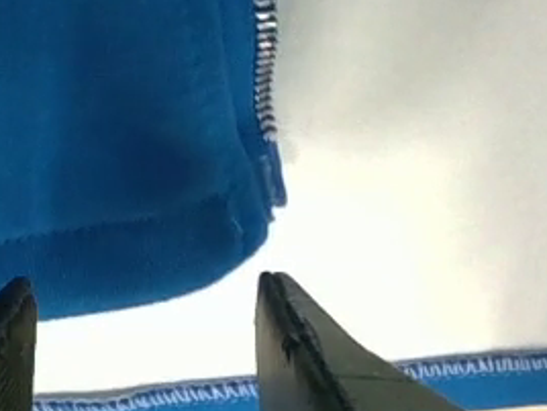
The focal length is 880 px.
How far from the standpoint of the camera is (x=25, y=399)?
0.115 metres

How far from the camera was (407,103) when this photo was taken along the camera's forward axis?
17.4cm

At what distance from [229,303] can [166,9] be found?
81 millimetres

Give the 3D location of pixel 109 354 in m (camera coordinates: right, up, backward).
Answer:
(-0.039, -0.035, -0.203)

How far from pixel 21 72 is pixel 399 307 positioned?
0.114 meters

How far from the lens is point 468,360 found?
0.239 metres

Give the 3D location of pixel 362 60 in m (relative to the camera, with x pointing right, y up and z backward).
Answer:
(0.016, 0.027, -0.164)

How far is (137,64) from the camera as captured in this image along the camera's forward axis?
0.146 meters

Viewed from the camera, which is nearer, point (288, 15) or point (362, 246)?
point (288, 15)

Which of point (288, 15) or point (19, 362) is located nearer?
point (19, 362)

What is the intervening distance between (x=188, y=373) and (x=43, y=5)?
10.9 cm

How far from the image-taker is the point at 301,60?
161 millimetres

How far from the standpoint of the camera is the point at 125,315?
195 mm

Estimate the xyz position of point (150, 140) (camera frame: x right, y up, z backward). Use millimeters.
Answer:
(-23, 12, -158)

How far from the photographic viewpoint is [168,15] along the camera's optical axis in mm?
141

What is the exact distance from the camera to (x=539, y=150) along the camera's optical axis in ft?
0.630

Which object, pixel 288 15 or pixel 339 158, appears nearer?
pixel 288 15

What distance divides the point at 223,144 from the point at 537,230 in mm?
85

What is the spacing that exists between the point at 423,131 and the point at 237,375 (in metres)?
0.080

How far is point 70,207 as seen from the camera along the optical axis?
0.166m

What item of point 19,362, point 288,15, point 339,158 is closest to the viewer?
point 19,362

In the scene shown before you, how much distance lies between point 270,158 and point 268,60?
24mm

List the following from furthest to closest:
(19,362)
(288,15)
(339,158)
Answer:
1. (339,158)
2. (288,15)
3. (19,362)
